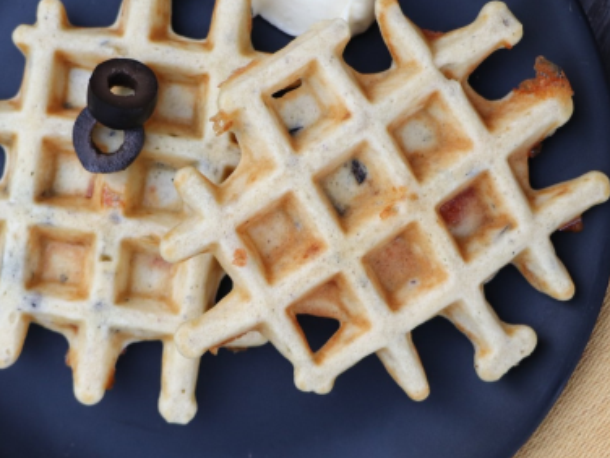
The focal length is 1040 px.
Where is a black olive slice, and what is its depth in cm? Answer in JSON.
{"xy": [103, 158], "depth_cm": 26.0}
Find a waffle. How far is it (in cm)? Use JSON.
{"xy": [86, 215], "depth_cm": 27.5}
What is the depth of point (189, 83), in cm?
28.6
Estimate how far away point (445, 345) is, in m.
0.301
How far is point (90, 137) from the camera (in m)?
0.264
